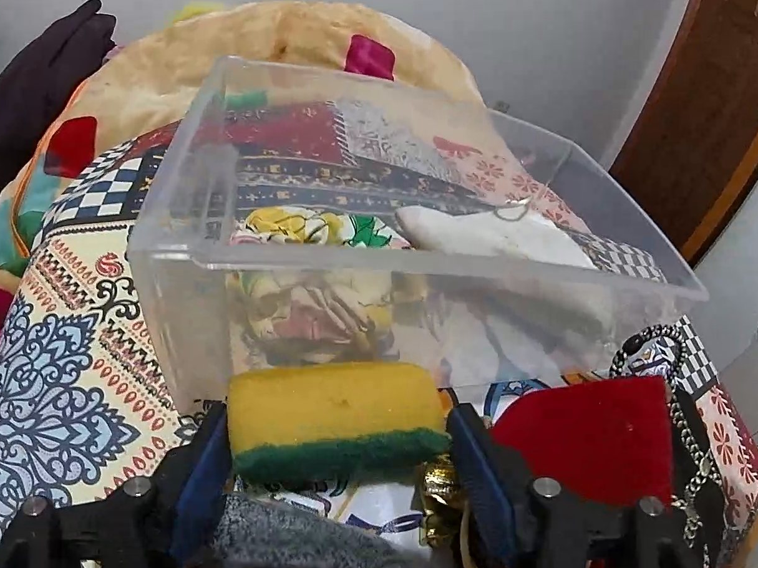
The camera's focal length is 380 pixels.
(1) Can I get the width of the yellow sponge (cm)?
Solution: About 3.3 centimeters.
